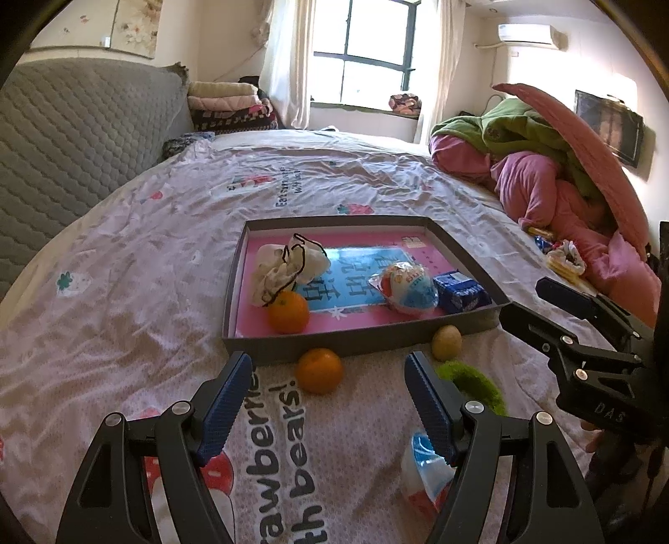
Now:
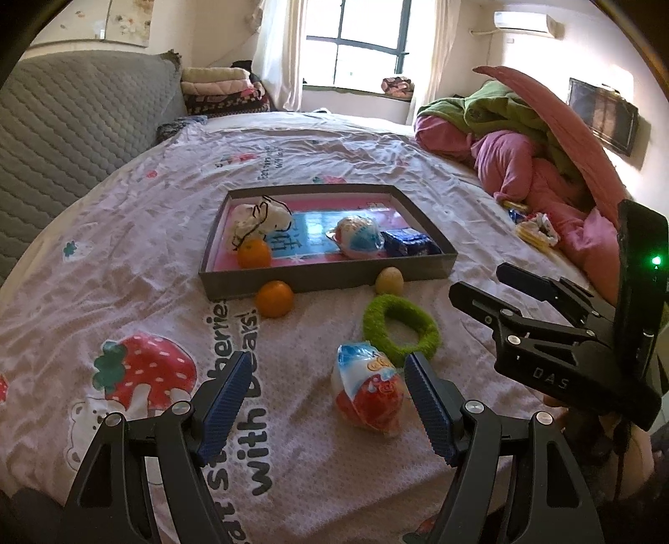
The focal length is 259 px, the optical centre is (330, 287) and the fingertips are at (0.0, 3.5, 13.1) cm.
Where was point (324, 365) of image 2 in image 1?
[386, 452]
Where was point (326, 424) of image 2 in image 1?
[391, 514]
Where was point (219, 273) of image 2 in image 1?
[248, 339]
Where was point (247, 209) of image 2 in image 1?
[275, 251]
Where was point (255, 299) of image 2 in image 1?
[293, 368]
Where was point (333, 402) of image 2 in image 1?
[400, 492]
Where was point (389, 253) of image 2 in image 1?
[444, 307]
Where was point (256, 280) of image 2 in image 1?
[295, 347]
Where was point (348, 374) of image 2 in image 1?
[429, 474]
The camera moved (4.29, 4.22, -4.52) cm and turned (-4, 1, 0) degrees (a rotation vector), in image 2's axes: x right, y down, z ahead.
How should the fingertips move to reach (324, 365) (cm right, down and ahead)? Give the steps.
Same point in image 1: (386, 452)
Lens distortion: too large to triangulate
Estimated depth ~ 21.1 cm
Right of the camera ~ -0.5 cm
Down from the camera ~ 6.6 cm
From the fingertips = (right, down, depth) - fingertips = (-0.5, 6.6, 21.1) - (0.0, 3.5, 13.1) = (-0.5, 3.1, 8.0) cm
Would the fingertips close on that exact spot? no
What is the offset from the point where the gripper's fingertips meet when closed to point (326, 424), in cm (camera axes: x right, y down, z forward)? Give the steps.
Same point in image 1: (391, 514)
Lens distortion: too large to triangulate
Estimated depth ~ 17.5 cm
Right of the camera ~ -0.3 cm
Down from the camera ~ 10.4 cm
From the fingertips = (right, down, depth) - fingertips = (-0.3, 10.4, 17.5) - (0.0, 3.5, 13.1) = (-0.3, 6.9, 4.4) cm
Would the fingertips close on that exact spot? no
